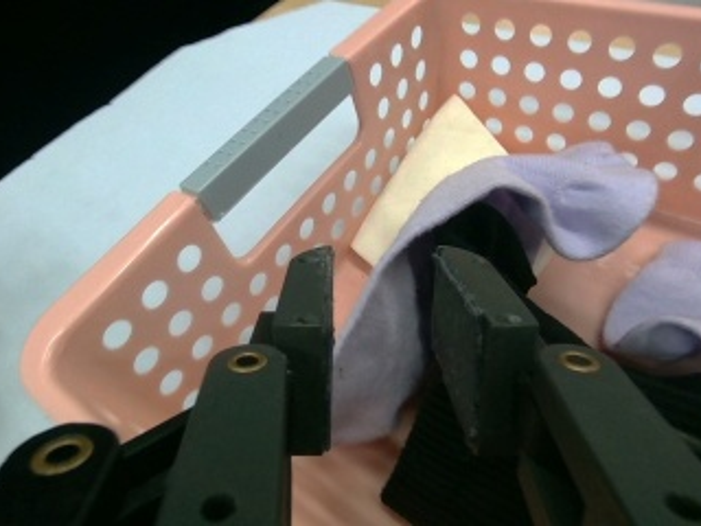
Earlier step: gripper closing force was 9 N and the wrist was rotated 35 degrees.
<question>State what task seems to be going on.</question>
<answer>The gripper seems to be picking up or placing socks in a laundry basket.</answer>
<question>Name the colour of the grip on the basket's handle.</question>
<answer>Grey</answer>
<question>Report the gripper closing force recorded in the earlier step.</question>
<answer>9 N</answer>
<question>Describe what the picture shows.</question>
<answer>A dark two-fingered gripper reaches into a plastic basket with round holes, which holds lilac and black socks or similar fabric items and a pale yellow item.</answer>
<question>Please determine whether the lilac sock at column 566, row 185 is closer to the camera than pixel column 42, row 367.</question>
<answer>No.</answer>
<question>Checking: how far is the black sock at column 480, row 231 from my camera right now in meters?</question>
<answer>It's 0.154 m away.</answer>
